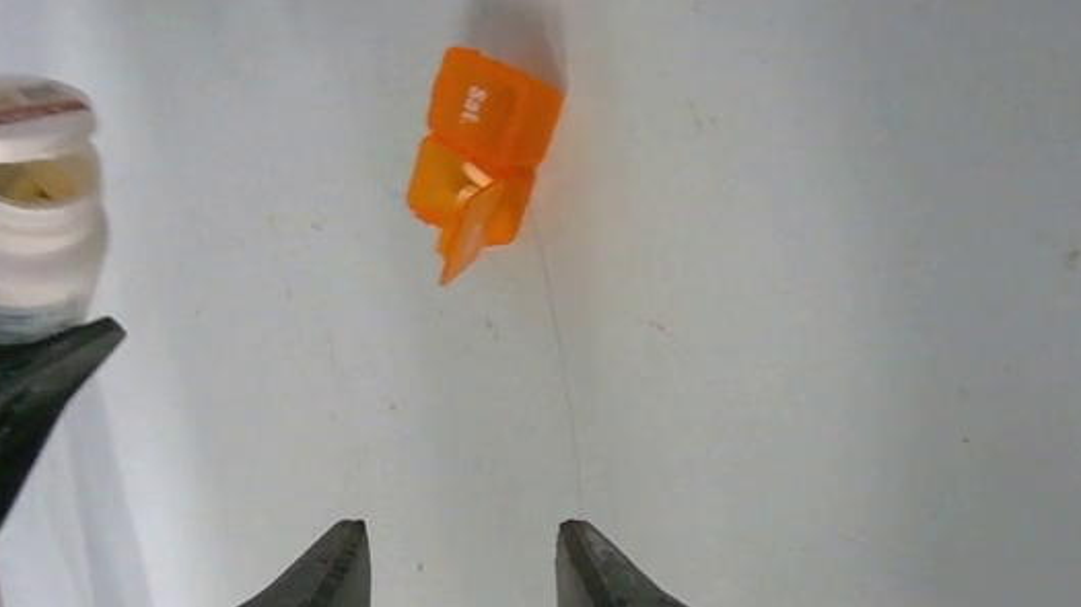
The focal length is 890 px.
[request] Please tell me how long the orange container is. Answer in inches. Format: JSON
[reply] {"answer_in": 2.5}
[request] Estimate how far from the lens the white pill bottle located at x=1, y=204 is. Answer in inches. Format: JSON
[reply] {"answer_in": 8.1}
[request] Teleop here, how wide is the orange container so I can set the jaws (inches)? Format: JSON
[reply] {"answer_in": 1.6}
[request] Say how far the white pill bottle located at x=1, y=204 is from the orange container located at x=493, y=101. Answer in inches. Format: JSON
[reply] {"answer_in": 5.8}
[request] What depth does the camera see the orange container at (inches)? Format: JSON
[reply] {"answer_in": 11.0}
